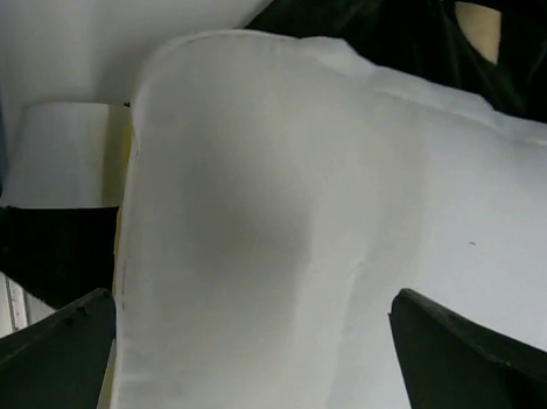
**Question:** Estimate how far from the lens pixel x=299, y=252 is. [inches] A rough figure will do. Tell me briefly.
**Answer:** 9 inches, roughly.

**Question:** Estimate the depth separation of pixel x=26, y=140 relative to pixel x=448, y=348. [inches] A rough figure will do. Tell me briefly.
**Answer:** By about 5 inches.

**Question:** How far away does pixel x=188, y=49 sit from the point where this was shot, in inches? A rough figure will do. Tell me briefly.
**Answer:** Roughly 8 inches.

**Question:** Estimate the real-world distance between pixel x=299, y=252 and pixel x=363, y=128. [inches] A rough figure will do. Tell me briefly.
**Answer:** Estimated: 3 inches.

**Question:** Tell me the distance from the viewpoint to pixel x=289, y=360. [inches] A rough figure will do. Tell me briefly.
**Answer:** Approximately 9 inches.

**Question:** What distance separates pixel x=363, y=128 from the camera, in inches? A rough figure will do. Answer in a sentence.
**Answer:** Its depth is about 9 inches.

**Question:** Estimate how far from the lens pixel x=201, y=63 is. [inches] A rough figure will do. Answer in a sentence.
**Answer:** I'd estimate 8 inches.

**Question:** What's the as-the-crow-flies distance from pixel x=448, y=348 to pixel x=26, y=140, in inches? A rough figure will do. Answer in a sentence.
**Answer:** It's about 9 inches.

